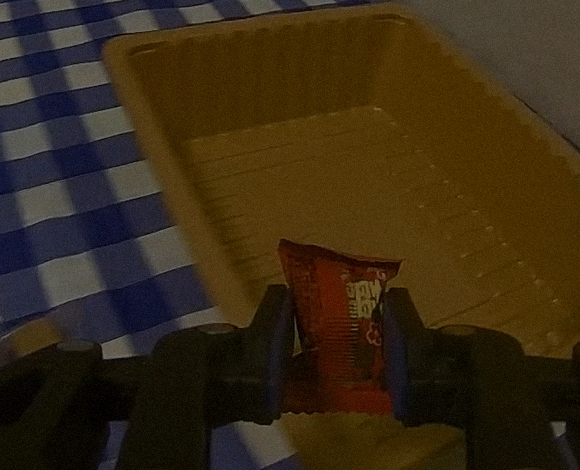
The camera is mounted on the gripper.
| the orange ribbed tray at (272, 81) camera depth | 39.6 centimetres. |
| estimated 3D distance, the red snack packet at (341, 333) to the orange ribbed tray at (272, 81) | 27.8 centimetres. |
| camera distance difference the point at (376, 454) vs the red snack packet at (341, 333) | 5.9 centimetres. |
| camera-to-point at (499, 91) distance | 36.1 centimetres. |
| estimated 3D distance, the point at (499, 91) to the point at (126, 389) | 32.2 centimetres. |
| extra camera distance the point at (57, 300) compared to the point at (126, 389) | 20.6 centimetres. |
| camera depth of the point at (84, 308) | 30.1 centimetres. |
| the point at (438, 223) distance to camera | 37.3 centimetres. |
